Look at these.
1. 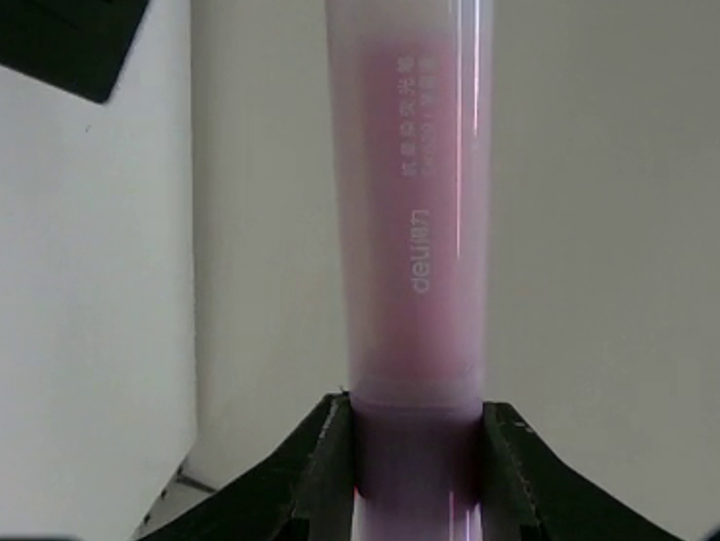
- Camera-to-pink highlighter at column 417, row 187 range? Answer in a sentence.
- It's roughly 0.114 meters from the lens.
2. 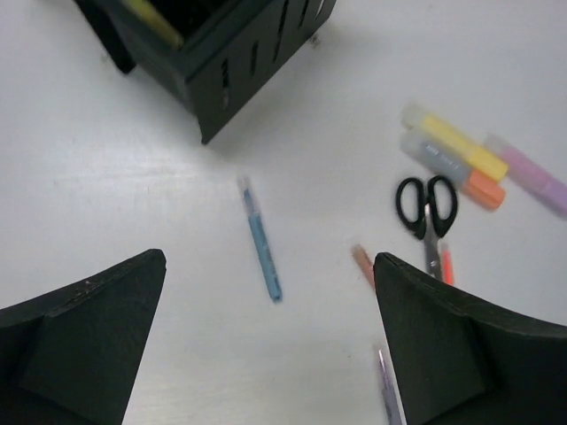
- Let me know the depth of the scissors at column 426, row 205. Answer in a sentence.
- I'd estimate 0.340 meters.
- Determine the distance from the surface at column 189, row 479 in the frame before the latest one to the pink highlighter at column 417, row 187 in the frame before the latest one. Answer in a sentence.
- My estimate is 0.789 meters.
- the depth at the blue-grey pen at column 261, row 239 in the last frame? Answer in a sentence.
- I'd estimate 0.320 meters.
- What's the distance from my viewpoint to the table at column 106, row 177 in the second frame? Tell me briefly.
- 0.312 meters, roughly.
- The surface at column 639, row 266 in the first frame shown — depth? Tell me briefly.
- Close to 0.415 meters.
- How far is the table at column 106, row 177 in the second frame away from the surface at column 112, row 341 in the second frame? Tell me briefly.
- About 0.245 meters, straight-line.
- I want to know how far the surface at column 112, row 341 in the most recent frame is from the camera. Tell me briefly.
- 0.104 meters.
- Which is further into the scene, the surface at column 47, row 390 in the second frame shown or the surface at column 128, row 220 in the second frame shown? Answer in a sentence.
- I think the surface at column 128, row 220 in the second frame shown.
